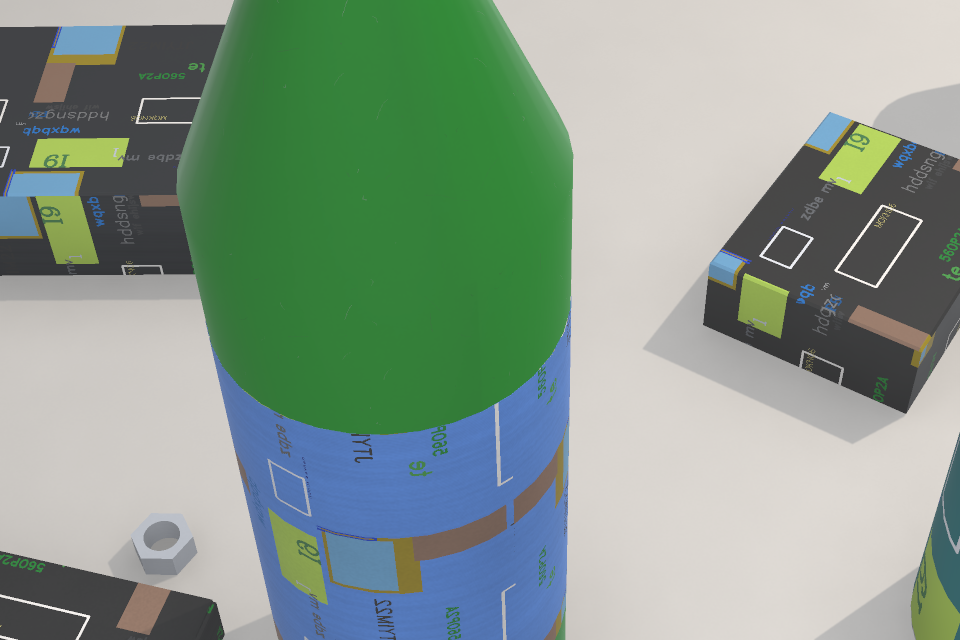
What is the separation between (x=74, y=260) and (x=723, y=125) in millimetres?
241

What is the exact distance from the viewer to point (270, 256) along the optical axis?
28.0cm

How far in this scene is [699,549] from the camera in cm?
46.6

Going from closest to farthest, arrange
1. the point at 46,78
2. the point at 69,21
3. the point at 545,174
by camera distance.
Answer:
the point at 545,174, the point at 46,78, the point at 69,21

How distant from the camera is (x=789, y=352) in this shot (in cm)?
51.0

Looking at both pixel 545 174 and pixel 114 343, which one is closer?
pixel 545 174

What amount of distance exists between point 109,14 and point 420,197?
421 mm

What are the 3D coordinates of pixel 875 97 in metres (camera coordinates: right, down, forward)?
(0.150, -0.084, 0.604)

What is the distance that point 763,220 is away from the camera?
1.694 feet

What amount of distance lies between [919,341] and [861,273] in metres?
0.032

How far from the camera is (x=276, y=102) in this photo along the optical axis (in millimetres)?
269

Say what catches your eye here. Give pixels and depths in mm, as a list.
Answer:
- nut (157, 532): 471 mm

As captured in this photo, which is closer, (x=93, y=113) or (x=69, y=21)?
(x=93, y=113)

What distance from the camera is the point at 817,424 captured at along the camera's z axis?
49.6 centimetres

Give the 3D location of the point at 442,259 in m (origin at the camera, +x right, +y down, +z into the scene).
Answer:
(-0.007, -0.011, 0.279)

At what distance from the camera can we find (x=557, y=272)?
305 millimetres

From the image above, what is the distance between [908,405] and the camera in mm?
495

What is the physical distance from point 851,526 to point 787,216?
10.6 cm
